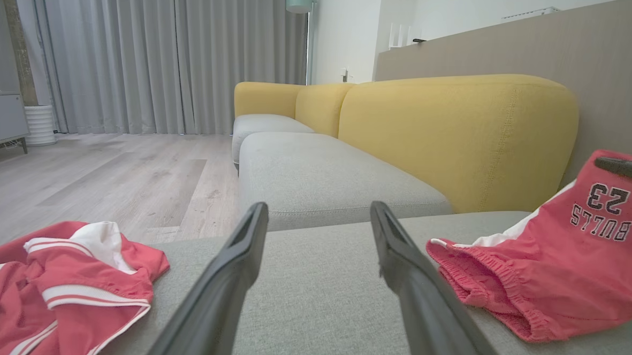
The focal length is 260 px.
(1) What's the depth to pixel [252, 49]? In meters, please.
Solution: Around 3.30 m
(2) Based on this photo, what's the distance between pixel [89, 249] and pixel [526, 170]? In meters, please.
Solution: Around 0.91 m
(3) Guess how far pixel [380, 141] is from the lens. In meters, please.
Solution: Around 1.19 m
